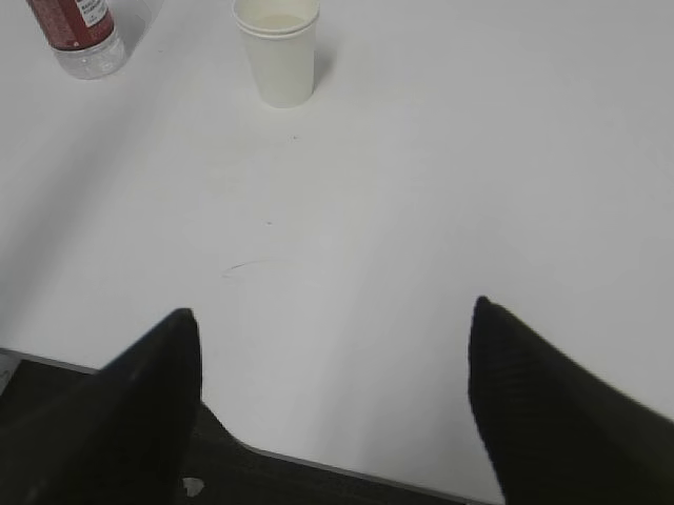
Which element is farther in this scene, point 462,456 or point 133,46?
point 133,46

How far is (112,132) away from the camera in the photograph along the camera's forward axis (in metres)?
0.479

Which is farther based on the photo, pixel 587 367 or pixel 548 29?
pixel 548 29

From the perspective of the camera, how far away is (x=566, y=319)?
37.1 centimetres

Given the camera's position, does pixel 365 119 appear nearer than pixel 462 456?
No

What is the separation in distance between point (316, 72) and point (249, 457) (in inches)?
14.47

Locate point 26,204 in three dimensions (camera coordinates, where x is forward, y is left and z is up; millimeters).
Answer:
(433, 260, 24)

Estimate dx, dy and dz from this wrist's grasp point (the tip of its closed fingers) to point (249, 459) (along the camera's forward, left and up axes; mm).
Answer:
(209, 56, -118)

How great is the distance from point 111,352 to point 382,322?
190 millimetres

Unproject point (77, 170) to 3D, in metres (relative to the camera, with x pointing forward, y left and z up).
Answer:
(0.453, 0.228, 0.054)

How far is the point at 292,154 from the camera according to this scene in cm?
46.4

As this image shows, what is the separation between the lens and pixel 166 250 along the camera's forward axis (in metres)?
0.407

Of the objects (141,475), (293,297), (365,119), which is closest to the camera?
(141,475)

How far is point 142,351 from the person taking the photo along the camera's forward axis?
9.5cm

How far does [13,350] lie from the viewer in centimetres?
36.3

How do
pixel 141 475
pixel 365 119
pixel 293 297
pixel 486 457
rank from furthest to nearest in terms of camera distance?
pixel 365 119
pixel 293 297
pixel 486 457
pixel 141 475

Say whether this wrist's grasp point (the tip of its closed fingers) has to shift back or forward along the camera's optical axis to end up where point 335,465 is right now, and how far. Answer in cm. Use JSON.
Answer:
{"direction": "forward", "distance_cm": 19.8}

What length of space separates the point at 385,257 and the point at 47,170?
30.3 cm

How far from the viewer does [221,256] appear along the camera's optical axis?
0.404m

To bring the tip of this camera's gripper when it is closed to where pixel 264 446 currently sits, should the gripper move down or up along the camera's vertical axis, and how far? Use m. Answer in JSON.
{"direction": "down", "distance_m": 0.108}

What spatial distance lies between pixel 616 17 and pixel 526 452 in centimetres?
62.8

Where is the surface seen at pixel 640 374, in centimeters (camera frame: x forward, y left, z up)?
(34.8, -20.1, -9.4)

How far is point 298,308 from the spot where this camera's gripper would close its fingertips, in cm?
26.0

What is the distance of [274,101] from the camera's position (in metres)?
0.488

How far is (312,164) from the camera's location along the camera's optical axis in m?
0.457

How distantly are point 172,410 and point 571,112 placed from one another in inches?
19.30

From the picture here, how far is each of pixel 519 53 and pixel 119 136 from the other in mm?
409
